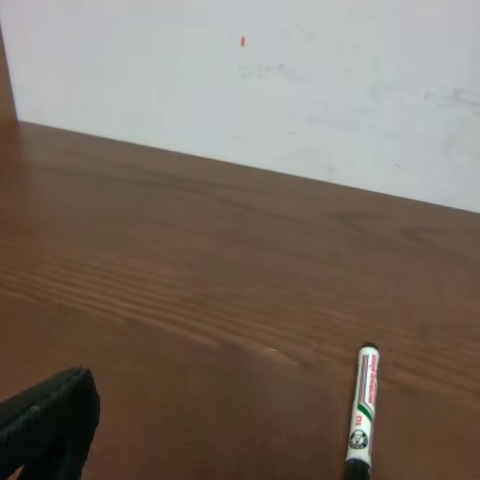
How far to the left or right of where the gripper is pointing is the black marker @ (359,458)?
My estimate is 0.037 m right.
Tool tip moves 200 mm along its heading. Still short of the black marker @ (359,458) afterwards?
no
